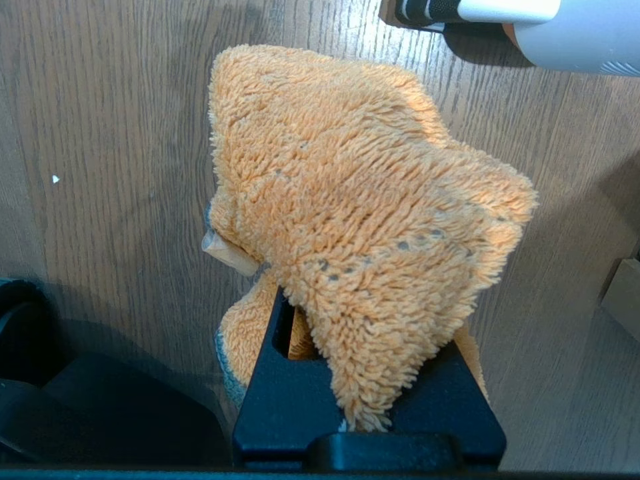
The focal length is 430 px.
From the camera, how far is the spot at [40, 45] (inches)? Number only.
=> 14.6
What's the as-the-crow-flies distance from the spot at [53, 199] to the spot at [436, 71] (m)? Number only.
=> 0.392
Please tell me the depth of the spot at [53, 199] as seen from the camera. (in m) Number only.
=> 0.433
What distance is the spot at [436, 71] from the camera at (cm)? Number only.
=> 36.9
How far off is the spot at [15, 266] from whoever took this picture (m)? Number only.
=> 0.467
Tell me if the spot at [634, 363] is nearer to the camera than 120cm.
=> Yes
